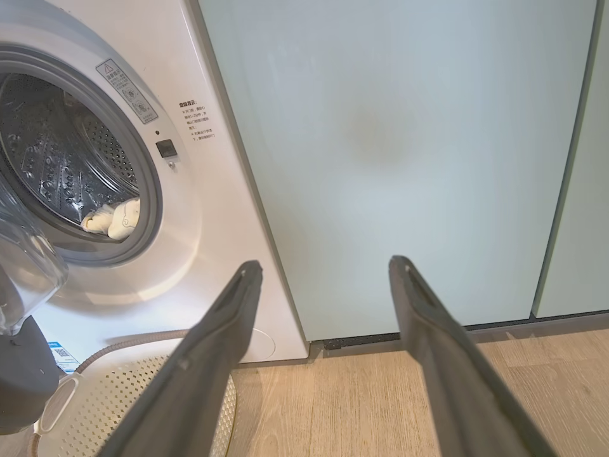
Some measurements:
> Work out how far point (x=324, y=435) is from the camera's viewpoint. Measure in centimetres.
about 53.0 centimetres
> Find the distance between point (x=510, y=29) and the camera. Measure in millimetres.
about 311 millimetres
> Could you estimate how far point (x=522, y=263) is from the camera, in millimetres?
about 472 millimetres
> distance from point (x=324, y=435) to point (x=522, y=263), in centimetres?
about 44.3 centimetres
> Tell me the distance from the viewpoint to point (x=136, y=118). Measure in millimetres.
about 411 millimetres
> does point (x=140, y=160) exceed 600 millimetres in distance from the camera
no
